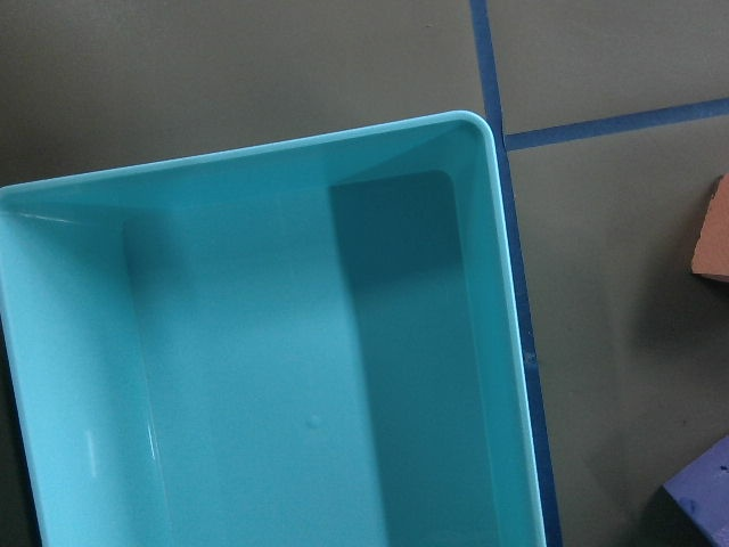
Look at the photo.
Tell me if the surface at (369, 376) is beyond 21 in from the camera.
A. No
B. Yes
A
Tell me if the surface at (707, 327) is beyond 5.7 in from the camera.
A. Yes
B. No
A
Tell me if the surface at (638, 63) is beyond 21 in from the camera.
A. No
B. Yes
A
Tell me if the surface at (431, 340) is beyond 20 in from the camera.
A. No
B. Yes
A
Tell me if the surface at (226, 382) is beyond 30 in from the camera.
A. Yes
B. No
B
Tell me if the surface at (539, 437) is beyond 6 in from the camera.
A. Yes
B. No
A
